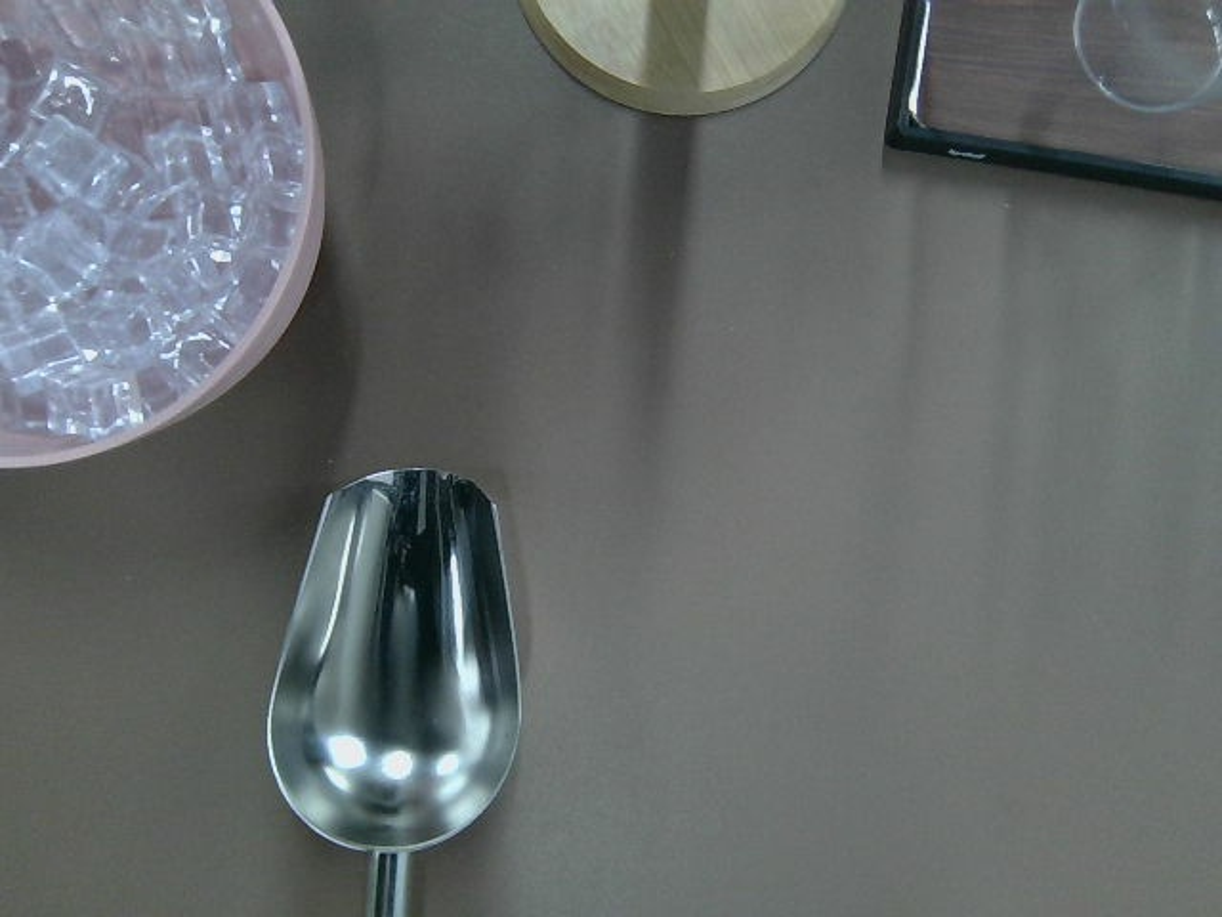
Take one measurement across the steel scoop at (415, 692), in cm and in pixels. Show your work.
True size ≈ 9.7 cm
Edge pixels: (272, 692), (520, 692)
Size in the image = 520 − 272 = 248 px
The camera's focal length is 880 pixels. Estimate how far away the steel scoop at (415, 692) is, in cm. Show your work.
Depth = focal length × true size ÷ size in the image = 880 × 9.7 ÷ 248 = 34.4 cm
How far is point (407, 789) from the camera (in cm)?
34.8
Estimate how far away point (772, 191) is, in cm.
38.9
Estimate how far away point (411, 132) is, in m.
0.38
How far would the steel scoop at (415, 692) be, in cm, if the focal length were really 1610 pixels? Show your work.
Depth = focal length × true size ÷ size in the image = 1610 × 9.7 ÷ 248 = 63.0 cm
